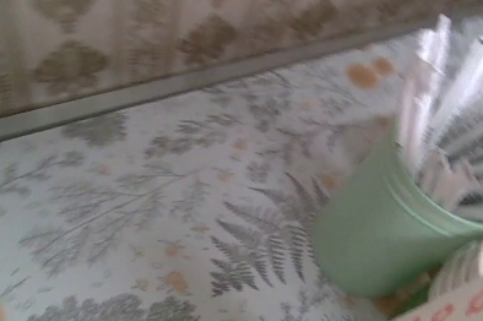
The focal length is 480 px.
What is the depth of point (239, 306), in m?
0.40
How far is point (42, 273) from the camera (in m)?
0.36
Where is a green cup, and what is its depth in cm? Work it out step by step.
Pixel: (380, 232)
Edges: (341, 187), (429, 268)
Apparent span = sqrt((429 - 341)^2 + (268 - 187)^2) = 120 px
Actual span: about 9.2 cm
Distance = focal length * actual span / apparent span = 480 * 9.2 / 120 = 36.8 cm
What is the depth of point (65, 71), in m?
0.43
